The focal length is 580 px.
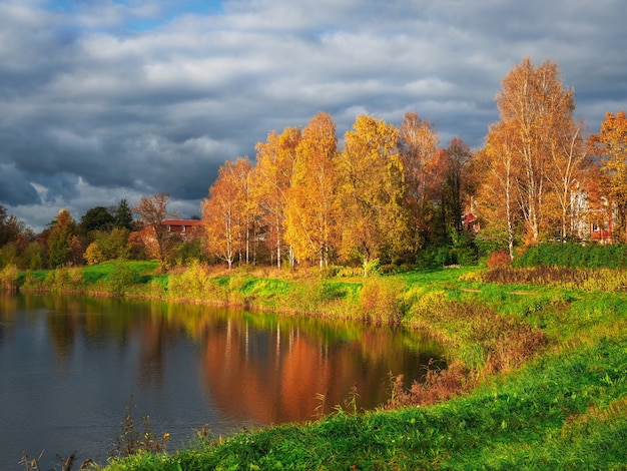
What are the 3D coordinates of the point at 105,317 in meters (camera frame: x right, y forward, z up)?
(-14.94, 42.00, -5.87)

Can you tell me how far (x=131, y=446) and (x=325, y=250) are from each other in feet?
113

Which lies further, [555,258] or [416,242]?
[416,242]

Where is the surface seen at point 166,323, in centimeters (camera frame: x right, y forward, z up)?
(-984, 3919, -588)

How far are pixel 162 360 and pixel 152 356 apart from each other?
1.11 meters

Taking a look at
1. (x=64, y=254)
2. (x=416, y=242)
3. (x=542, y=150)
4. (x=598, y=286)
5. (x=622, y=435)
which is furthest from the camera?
(x=64, y=254)

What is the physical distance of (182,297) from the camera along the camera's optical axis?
52.3 metres

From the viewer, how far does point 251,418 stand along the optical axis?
17.4 meters

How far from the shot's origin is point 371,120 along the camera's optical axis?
50.4 m

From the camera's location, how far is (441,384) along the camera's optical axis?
686 inches

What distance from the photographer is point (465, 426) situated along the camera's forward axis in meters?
10.2

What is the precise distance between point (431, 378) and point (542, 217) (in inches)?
1066

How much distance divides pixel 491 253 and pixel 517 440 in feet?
129

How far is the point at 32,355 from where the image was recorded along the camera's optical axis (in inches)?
1094

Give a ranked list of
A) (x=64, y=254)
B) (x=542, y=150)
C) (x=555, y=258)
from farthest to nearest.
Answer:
(x=64, y=254) → (x=542, y=150) → (x=555, y=258)

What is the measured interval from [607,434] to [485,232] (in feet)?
124

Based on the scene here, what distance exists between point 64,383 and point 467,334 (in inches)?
619

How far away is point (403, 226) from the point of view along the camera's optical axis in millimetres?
46031

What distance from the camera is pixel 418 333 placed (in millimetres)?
32125

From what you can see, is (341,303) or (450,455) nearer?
(450,455)

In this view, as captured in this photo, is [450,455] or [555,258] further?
[555,258]

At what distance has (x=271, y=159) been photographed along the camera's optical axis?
5544 centimetres

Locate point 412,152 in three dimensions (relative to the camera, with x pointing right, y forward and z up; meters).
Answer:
(9.49, 56.22, 7.95)
